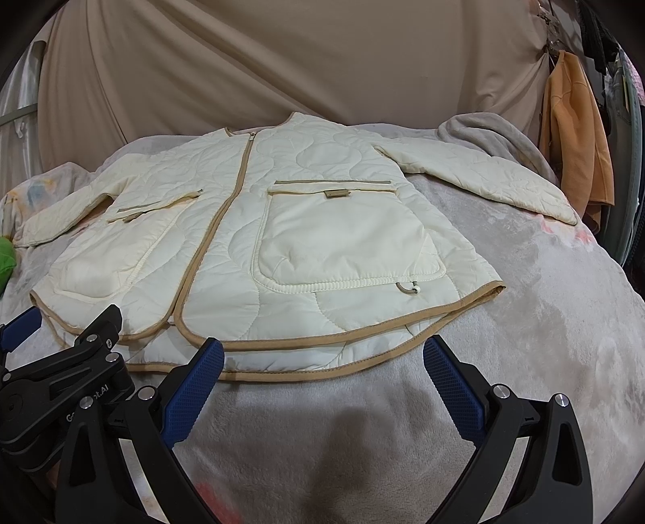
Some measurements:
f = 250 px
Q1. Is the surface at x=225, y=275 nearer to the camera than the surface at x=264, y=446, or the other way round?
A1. The surface at x=264, y=446

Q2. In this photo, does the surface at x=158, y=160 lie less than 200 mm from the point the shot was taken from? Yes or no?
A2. No

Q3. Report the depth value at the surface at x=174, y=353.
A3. 128 mm

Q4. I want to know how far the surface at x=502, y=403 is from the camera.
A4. 56 mm

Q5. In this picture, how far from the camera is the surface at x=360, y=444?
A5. 102 mm

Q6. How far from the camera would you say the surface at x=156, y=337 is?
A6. 133 mm

